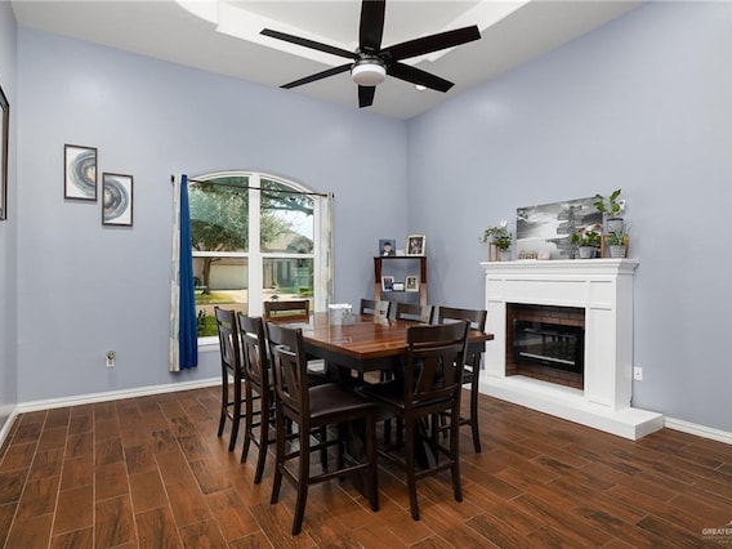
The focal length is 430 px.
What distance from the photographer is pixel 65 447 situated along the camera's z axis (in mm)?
2949

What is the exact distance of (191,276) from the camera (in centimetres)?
430

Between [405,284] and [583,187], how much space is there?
95.3 inches

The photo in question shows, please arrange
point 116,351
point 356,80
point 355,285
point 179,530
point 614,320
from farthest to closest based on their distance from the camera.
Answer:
point 355,285 > point 116,351 > point 614,320 > point 356,80 > point 179,530

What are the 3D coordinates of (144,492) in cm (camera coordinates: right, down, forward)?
(-121, 119, 235)

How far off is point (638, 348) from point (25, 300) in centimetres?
516

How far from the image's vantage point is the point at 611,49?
3.72m

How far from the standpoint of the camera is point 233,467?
2.67 meters

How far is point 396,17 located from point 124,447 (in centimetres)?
418

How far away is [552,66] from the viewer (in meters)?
4.18

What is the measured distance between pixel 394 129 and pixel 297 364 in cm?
462

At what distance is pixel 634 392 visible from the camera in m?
3.55

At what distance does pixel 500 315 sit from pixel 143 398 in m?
3.57

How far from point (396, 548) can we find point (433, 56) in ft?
13.6

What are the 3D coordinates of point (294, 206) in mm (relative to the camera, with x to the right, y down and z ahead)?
(-870, -824, 5260)

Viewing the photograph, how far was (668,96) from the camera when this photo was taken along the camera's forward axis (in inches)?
132

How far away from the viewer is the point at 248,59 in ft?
14.1

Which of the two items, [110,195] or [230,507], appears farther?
[110,195]

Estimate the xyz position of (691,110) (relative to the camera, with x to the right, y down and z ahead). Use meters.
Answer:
(2.42, -1.22, 3.23)

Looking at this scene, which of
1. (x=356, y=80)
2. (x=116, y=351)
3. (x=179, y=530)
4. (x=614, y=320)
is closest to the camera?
(x=179, y=530)

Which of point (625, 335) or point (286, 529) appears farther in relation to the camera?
point (625, 335)

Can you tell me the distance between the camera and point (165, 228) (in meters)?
4.31

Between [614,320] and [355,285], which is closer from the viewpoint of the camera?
[614,320]
